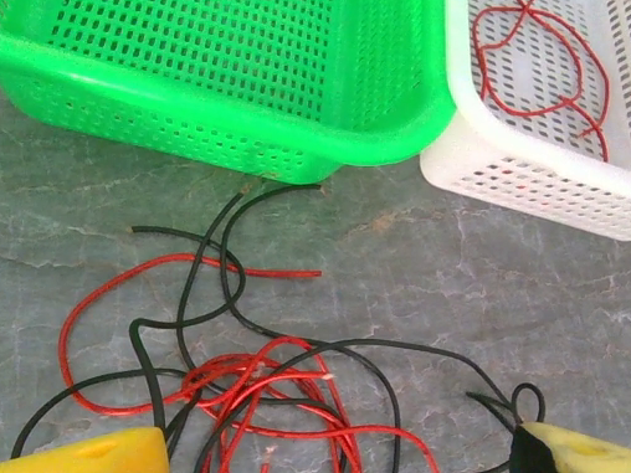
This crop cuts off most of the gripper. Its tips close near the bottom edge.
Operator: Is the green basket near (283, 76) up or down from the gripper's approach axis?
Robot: up
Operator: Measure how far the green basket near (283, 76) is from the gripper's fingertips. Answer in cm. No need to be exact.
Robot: 29 cm
